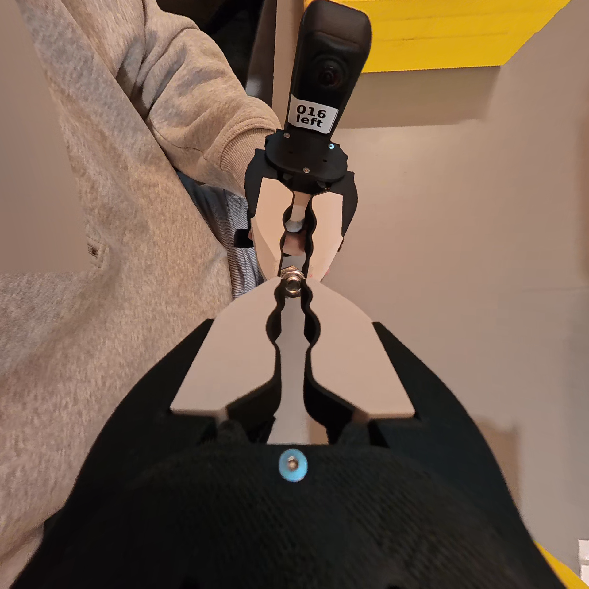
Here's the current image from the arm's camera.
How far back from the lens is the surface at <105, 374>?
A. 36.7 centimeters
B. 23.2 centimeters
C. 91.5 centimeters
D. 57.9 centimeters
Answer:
B
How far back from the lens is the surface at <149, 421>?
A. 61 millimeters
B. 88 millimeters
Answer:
A
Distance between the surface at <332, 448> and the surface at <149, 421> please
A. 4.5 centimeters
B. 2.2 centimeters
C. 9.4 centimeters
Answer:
A
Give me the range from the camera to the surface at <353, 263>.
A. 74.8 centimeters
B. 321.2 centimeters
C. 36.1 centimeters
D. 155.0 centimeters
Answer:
C
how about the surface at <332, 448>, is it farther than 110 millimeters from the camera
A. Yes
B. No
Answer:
B
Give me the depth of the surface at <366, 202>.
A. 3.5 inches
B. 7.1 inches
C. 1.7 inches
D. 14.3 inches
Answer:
D
